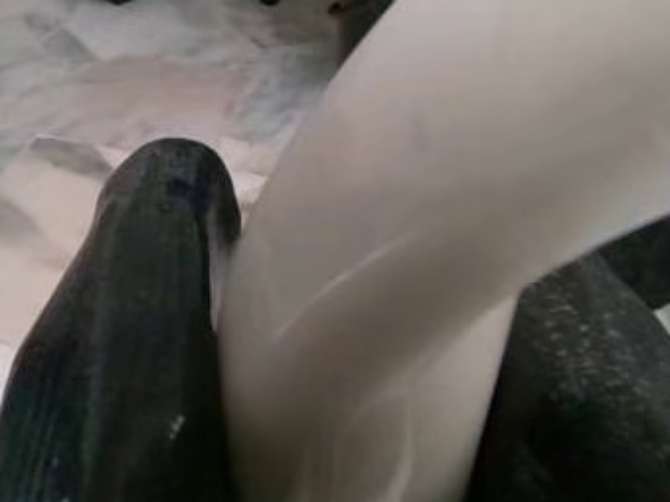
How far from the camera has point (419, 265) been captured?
0.09 meters

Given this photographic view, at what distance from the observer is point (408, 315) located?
0.09 metres

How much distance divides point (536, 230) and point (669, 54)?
0.068 ft

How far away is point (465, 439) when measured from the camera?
8.0 centimetres

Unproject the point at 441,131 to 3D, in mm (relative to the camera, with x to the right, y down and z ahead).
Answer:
(11, -12, 81)

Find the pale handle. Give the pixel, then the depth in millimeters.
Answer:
(514,168), 78 millimeters

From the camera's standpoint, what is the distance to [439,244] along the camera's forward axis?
8.4 centimetres

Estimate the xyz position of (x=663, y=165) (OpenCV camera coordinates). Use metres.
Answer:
(0.029, -0.008, 0.076)

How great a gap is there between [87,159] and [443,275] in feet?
4.16

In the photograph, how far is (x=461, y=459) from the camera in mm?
79

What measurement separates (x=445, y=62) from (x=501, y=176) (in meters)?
0.01

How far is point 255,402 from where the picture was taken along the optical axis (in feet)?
0.24

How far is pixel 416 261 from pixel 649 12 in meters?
0.03

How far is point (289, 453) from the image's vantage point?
2.89 inches

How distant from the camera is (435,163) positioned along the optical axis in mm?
82
